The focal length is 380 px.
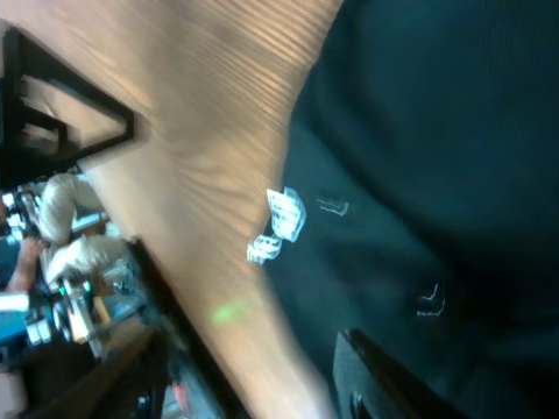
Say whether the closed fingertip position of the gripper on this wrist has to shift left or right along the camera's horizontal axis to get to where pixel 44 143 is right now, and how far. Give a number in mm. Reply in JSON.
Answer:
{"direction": "left", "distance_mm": 97}

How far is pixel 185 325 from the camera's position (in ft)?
1.278

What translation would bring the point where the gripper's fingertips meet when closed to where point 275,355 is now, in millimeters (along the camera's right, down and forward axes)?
(4, 69, 173)

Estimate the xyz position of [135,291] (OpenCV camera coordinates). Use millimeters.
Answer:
(-168, 96, 428)

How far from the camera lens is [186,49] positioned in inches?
9.87

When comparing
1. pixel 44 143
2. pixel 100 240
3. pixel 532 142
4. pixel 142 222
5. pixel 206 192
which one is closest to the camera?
pixel 532 142

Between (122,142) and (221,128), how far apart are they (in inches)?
2.76

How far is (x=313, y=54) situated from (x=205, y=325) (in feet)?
0.900

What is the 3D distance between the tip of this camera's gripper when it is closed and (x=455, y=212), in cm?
8.7

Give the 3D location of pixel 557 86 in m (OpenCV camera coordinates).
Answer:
(0.075, -0.033, 0.107)

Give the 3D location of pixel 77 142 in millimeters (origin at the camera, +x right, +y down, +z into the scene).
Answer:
(-98, -32, 174)

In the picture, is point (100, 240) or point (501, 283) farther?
point (100, 240)

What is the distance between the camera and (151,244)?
0.417m

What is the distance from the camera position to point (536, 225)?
11.9cm

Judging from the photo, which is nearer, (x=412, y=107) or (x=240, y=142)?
(x=412, y=107)

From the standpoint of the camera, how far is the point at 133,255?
0.444 m

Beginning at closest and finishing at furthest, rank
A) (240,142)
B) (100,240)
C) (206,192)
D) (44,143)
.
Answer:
(44,143)
(240,142)
(206,192)
(100,240)

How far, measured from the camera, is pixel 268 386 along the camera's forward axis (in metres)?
0.289

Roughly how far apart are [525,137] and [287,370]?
0.680 ft

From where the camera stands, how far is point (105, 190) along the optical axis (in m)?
0.523

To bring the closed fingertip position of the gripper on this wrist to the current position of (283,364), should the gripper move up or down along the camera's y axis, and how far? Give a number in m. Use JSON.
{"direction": "down", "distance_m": 0.073}

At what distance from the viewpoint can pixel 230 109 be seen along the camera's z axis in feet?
0.758

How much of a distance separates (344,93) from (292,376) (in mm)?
190

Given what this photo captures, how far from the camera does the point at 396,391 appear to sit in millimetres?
63

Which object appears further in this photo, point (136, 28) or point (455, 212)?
point (136, 28)

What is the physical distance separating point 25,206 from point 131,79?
6.246 feet

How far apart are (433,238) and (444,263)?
0.010 metres
